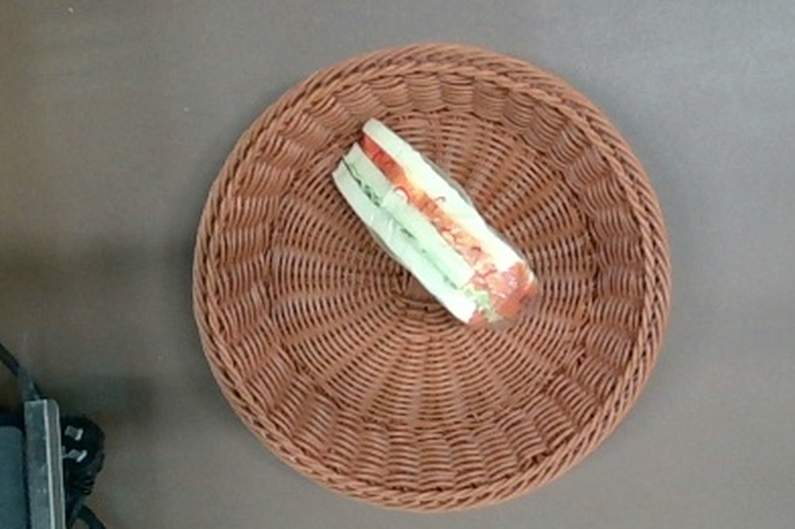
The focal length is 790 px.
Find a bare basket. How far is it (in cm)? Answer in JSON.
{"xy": [404, 408], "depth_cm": 54.1}
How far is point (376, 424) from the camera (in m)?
0.54
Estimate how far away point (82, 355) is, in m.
0.55
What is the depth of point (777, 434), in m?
0.56
